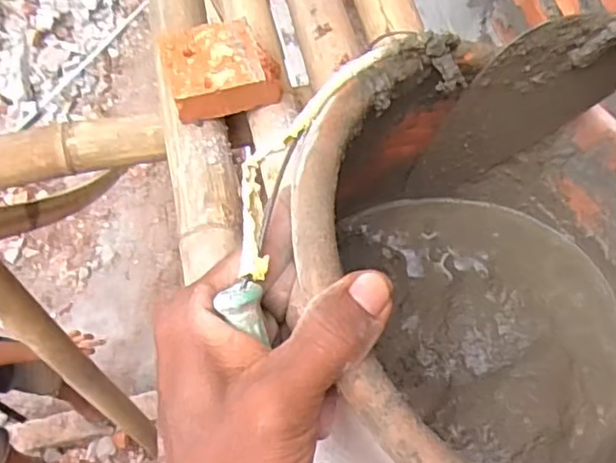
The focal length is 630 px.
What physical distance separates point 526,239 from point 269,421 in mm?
290

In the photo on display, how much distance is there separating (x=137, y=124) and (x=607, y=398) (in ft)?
1.735

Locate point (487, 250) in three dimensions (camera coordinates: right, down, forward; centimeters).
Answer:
(12.5, 1.3, 44.4)

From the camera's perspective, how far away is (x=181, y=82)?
0.581 metres

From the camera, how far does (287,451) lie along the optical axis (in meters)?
0.217

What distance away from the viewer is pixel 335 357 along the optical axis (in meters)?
0.221

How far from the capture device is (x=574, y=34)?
1.082 ft

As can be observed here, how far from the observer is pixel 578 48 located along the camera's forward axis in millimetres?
336

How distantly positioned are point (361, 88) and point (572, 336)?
22.6 centimetres

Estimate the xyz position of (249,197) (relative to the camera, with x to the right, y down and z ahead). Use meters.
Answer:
(-0.023, -0.014, 0.251)

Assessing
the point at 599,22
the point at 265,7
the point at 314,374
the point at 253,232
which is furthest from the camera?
the point at 265,7

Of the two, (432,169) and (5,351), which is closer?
(432,169)

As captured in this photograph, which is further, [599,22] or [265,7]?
[265,7]

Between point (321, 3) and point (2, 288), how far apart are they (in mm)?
640

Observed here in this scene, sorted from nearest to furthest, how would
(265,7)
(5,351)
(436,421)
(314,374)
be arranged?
1. (314,374)
2. (436,421)
3. (265,7)
4. (5,351)

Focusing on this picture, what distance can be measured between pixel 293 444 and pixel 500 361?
0.752ft

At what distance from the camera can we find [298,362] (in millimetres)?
220

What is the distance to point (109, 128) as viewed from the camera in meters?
0.683

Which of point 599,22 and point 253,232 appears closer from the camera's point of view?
point 253,232

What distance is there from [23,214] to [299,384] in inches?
44.11

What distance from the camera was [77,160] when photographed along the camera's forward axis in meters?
0.681

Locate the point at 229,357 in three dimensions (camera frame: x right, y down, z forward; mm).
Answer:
(-29, 46, 231)

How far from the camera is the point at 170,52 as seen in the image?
594 millimetres
